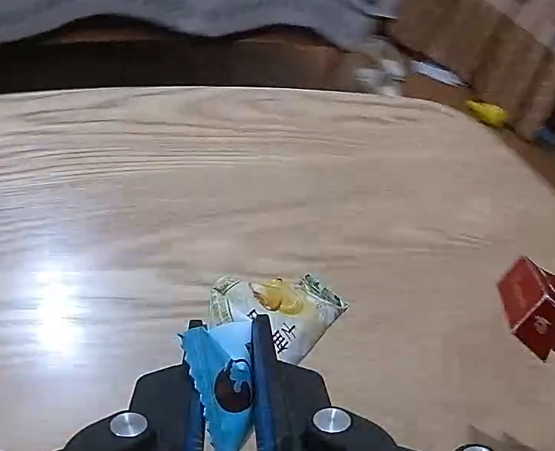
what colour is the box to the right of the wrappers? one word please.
red
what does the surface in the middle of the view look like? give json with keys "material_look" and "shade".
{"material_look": "wood grain", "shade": "light"}
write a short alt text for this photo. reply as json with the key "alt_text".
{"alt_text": "a black gripper holding a small blue packet, with another packet and a red box nearby"}
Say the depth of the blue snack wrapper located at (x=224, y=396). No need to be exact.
103 mm
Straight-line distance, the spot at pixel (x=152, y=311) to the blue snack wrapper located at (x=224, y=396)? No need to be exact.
153 mm
